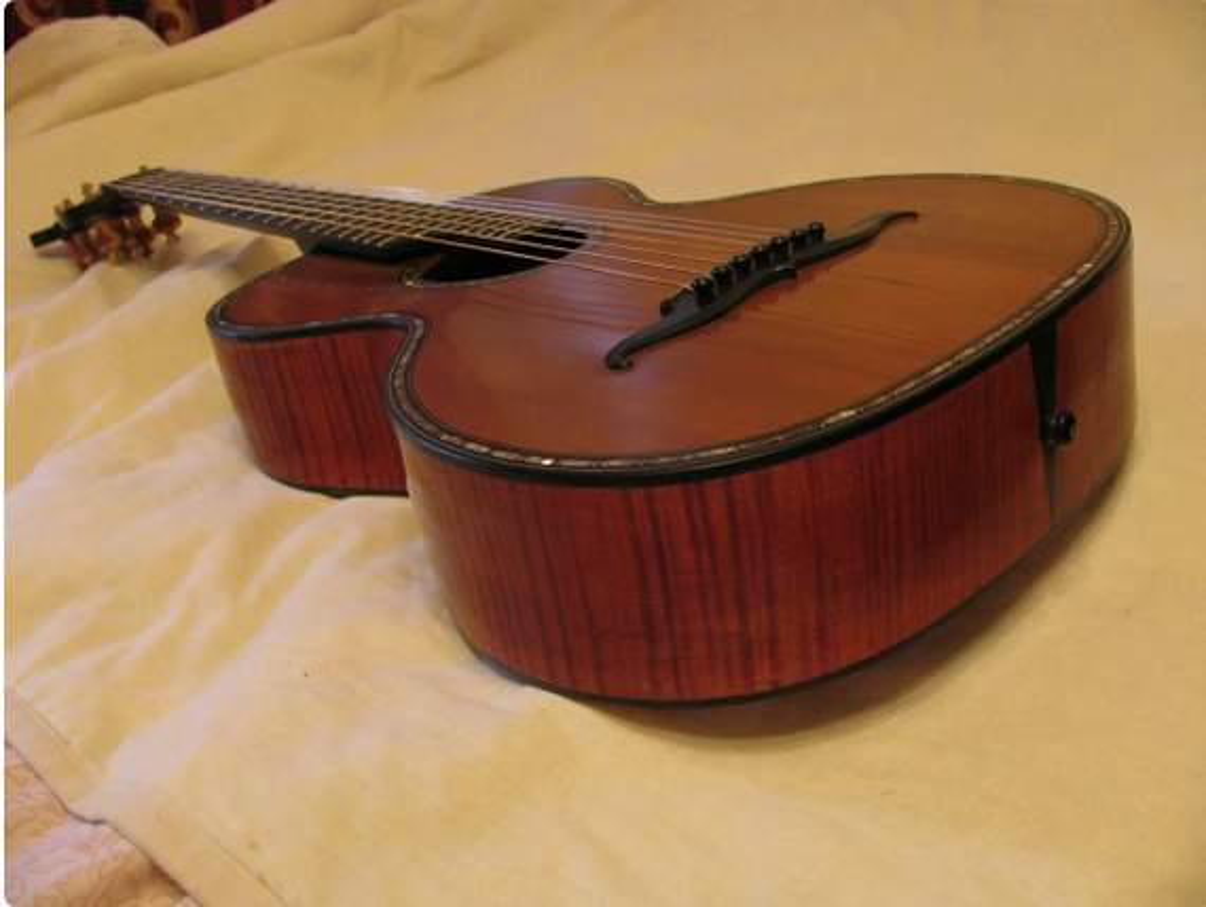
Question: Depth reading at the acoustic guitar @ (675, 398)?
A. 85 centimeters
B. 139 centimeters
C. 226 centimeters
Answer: A

